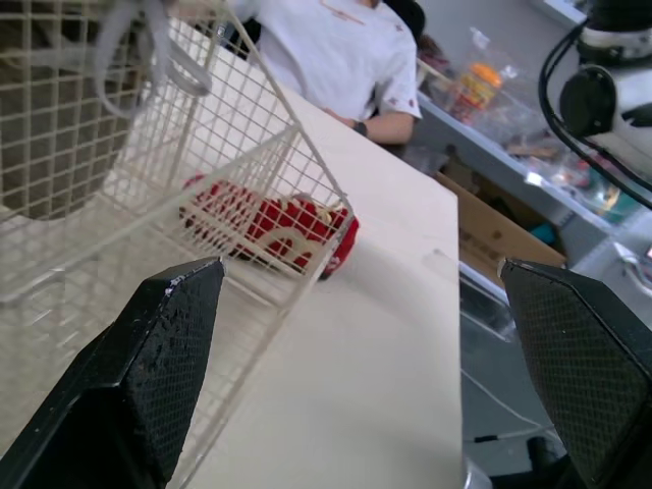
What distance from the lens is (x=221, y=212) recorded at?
0.340 m

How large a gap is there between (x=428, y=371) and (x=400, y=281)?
116 millimetres

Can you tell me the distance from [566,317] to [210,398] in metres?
0.231

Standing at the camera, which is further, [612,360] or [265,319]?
[265,319]

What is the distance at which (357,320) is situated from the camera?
381 millimetres

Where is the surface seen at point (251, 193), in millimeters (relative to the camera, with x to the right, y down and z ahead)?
(-62, -38, 319)

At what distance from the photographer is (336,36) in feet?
3.400

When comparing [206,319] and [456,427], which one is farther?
[456,427]

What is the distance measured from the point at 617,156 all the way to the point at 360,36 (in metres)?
0.876

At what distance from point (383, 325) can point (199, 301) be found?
329 millimetres

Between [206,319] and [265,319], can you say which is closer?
[206,319]

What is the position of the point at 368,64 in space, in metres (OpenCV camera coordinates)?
(0.107, -0.479, 1.092)

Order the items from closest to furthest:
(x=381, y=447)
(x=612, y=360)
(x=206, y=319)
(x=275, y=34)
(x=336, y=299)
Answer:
(x=612, y=360), (x=206, y=319), (x=381, y=447), (x=336, y=299), (x=275, y=34)

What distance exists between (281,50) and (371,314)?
85.0 cm

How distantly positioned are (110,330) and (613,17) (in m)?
0.381

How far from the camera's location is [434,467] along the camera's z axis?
29.9cm

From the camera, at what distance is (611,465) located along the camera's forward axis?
6.3 centimetres

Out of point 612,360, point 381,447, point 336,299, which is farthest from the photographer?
point 336,299

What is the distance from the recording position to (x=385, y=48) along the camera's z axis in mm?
1090

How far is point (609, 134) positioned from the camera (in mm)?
323

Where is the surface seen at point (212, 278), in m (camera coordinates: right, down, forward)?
(-0.026, 0.008, 0.089)

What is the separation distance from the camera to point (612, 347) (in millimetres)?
63

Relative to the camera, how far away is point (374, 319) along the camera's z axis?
0.393 m
